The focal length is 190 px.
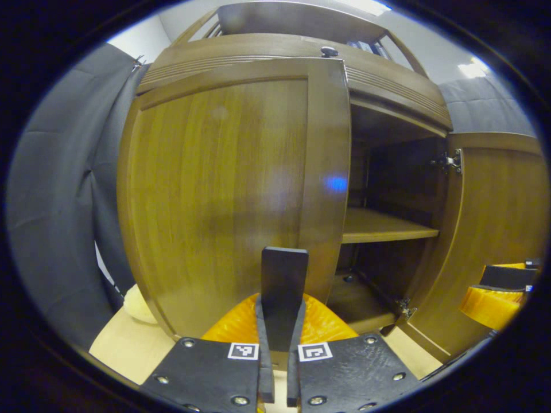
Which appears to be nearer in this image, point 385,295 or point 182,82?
point 182,82

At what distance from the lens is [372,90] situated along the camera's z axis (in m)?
0.206

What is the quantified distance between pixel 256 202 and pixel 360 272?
0.627m

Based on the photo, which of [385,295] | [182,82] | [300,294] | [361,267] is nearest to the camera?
[300,294]

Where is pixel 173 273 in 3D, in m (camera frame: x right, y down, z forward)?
(-0.151, 0.112, 0.223)

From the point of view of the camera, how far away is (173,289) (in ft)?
0.749

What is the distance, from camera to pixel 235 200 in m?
0.190

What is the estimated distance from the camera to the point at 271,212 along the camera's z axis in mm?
184

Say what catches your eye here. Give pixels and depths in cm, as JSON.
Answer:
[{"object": "dark handle", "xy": [283, 287], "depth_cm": 12.6}]

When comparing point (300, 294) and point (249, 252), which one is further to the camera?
point (249, 252)

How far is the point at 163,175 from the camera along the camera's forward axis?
0.652ft

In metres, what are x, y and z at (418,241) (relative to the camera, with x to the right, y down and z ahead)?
(0.342, 0.094, 0.336)

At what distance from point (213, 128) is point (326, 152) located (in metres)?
0.125

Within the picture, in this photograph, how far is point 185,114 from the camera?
0.182 meters

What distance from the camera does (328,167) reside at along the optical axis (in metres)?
0.158

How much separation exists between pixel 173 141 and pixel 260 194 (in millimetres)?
136

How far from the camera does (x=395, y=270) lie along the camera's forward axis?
40.9 centimetres

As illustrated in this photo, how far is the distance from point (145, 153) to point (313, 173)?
0.223 meters
